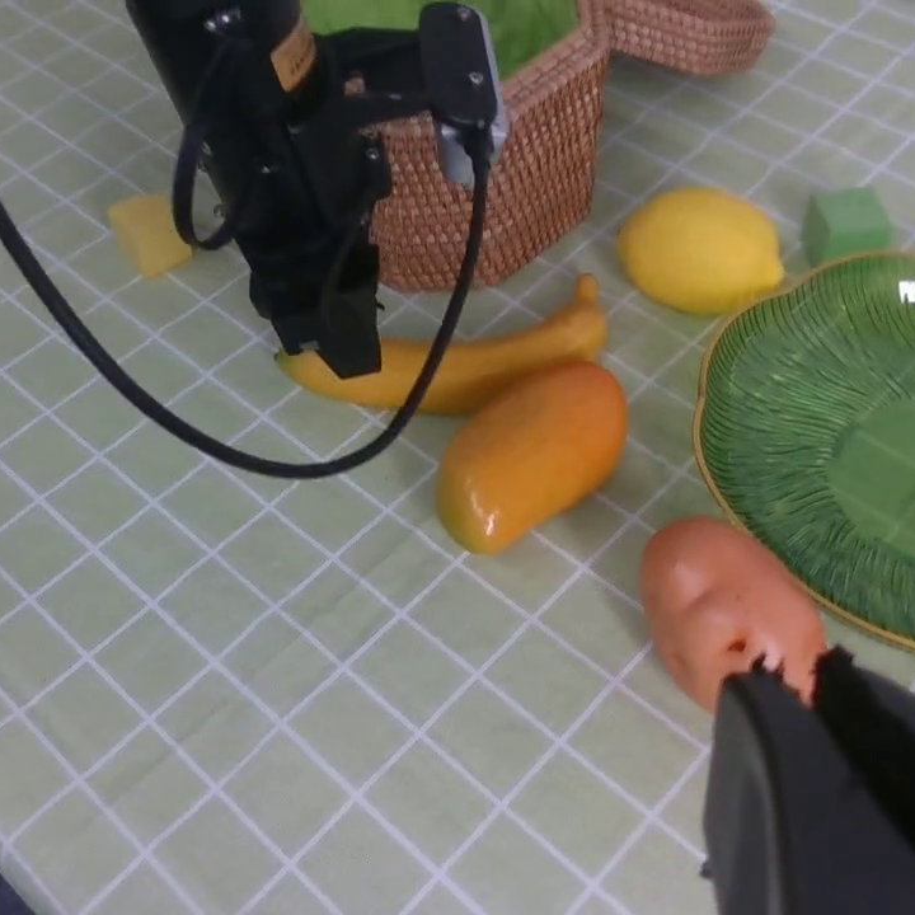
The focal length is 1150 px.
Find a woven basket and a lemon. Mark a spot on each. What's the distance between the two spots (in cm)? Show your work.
Woven basket: at (543, 173), depth ≈ 63.5 cm
Lemon: at (702, 258), depth ≈ 62.2 cm
Difference in the image plane ≈ 9.7 cm
Depth difference = 63.5 − 62.2 = 1.3 cm
Straight-line distance = √(difference in the image plane² + depth difference²) = √(9.7² + 1.3²) = 9.8 cm
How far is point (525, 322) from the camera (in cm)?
66.1
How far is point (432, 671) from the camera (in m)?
0.536
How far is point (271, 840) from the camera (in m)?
0.494
